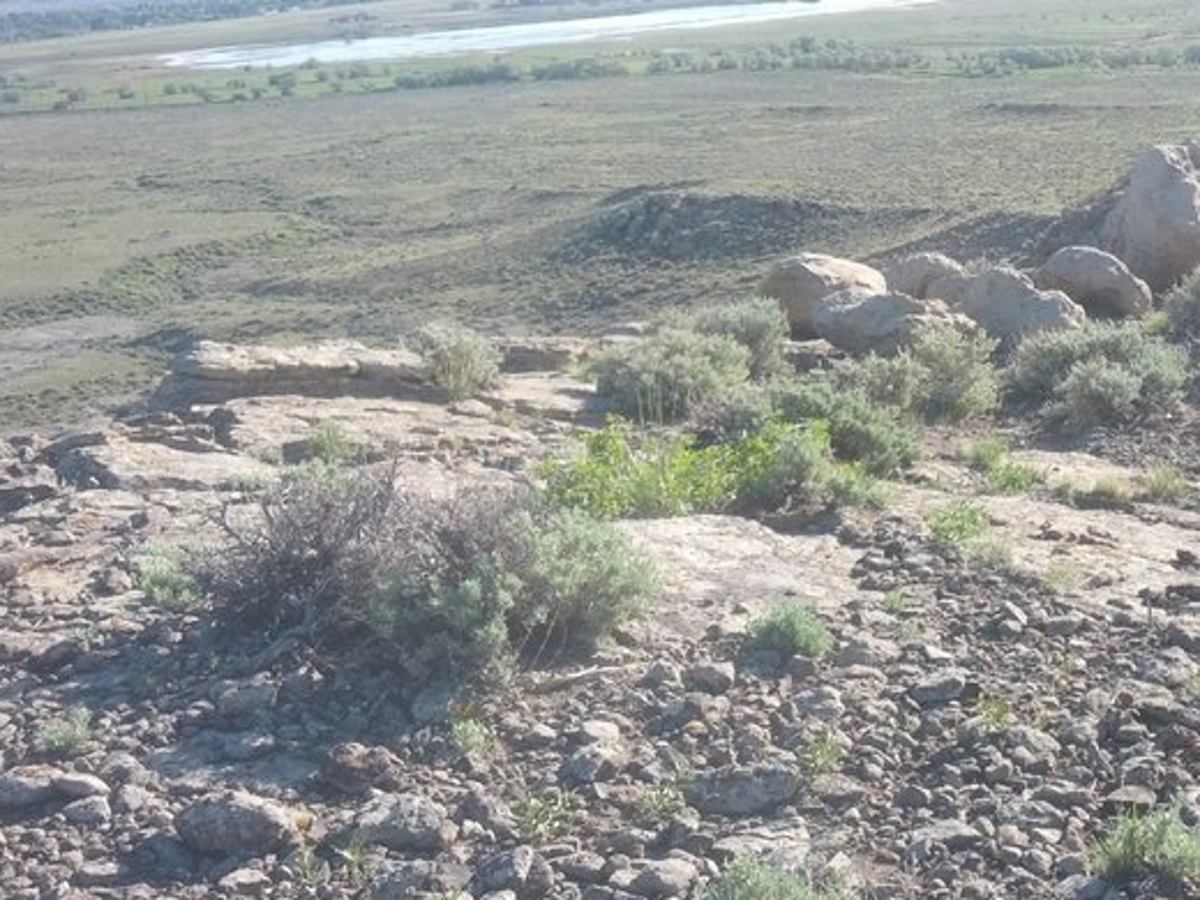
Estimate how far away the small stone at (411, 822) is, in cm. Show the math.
Opposite edges: (357, 814), (455, 839)
Physical size ~ 31.2 cm
Size in pixels = sqrt((455 - 357)**2 + (839 - 814)**2) = 101 px
Focal length ~ 1590 px
Depth = focal length * physical size / size in pixels = 1590 * 31.2 / 101 = 491.2 cm
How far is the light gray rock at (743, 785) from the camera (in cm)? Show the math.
Opposite edges: (686, 799), (802, 782)
Physical size ~ 39.5 cm
Size in pixels = sqrt((802 - 686)**2 + (799 - 782)**2) = 117 px
Depth = focal length * physical size / size in pixels = 1590 * 39.5 / 117 = 536.8 cm
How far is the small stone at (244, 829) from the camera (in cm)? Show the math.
Opposite edges: (173, 825), (300, 825)
Physical size ~ 38.5 cm
Size in pixels = 300 - 173 = 127 px
Depth = focal length * physical size / size in pixels = 1590 * 38.5 / 127 = 482.0 cm
